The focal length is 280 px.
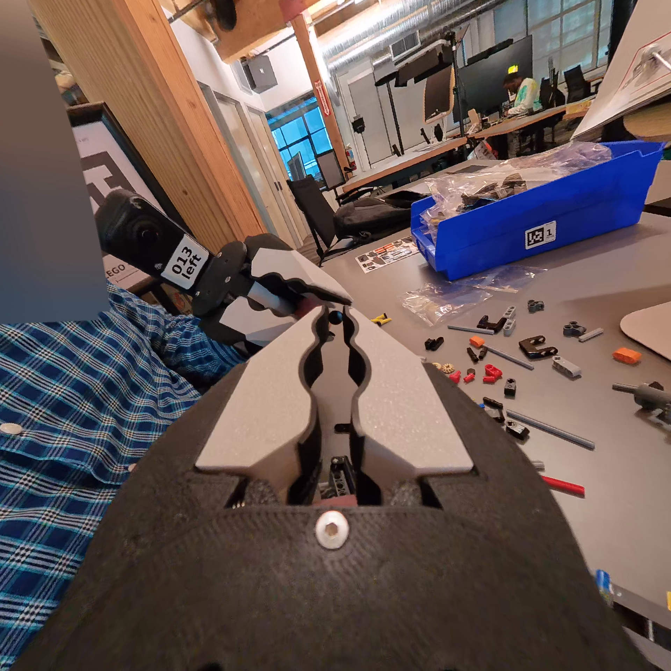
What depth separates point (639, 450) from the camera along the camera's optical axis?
0.182 m

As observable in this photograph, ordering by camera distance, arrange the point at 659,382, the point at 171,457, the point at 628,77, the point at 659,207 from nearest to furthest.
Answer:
the point at 171,457, the point at 659,382, the point at 628,77, the point at 659,207

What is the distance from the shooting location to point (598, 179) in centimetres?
36.9

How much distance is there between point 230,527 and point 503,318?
0.354 m

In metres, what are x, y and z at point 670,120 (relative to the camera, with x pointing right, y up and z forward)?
(0.234, 0.150, 0.196)

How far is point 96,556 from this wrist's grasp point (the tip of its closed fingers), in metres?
0.124

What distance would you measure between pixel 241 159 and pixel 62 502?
15.983ft

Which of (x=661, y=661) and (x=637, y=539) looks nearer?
(x=661, y=661)

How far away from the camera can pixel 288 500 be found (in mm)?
219

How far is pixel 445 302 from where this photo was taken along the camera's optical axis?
403 mm

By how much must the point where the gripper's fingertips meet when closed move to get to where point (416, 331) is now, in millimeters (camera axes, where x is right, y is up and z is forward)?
(110, -9, 231)

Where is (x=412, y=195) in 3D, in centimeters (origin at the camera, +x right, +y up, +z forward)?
(22.9, 41.5, 83.6)

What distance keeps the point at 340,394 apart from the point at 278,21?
18.884ft

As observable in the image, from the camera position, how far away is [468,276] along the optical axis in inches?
18.04

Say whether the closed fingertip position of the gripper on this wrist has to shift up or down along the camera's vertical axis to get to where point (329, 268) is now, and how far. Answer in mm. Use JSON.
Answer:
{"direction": "up", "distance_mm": 169}

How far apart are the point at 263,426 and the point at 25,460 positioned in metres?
0.210

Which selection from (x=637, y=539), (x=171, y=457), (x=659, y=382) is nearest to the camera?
(x=171, y=457)

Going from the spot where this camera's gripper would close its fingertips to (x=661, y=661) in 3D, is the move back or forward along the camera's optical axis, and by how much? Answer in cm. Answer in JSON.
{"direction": "back", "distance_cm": 4.0}

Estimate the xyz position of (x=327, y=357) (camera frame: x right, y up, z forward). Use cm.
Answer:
(-1.2, -3.2, 40.9)

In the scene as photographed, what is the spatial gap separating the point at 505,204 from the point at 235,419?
0.455m

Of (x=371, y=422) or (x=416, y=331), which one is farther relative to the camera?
(x=416, y=331)

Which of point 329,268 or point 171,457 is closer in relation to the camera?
point 171,457

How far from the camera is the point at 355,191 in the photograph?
220.2cm

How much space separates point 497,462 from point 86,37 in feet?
2.974

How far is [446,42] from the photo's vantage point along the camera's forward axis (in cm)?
148.5

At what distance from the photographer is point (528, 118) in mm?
3299

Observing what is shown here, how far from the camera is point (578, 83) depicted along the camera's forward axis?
194.98 inches
